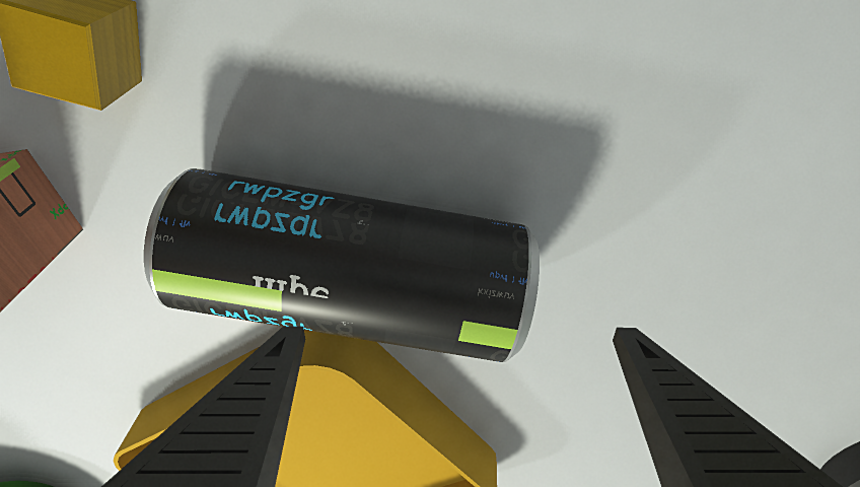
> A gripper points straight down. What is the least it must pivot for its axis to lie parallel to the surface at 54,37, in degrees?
About 90°
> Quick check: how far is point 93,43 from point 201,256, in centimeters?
About 7.0 centimetres
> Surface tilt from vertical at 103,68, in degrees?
About 0°
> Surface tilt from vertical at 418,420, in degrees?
About 0°
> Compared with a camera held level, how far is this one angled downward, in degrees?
About 52°
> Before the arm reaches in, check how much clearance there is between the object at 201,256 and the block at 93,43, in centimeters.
About 3.0 centimetres
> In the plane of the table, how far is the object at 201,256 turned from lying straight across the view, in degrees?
About 9°
